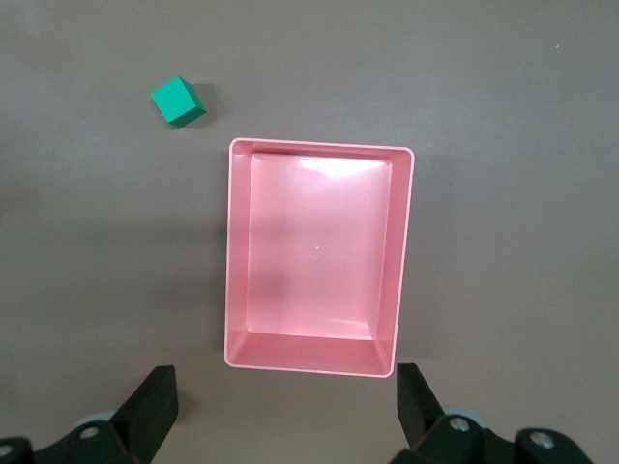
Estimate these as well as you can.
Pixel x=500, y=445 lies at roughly 10.3 cm from the camera.
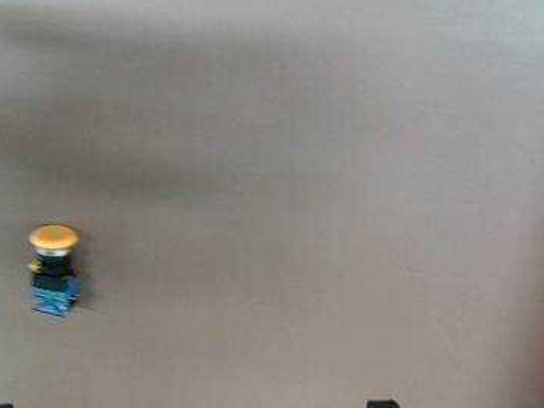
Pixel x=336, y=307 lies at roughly 51.5 cm from the camera.
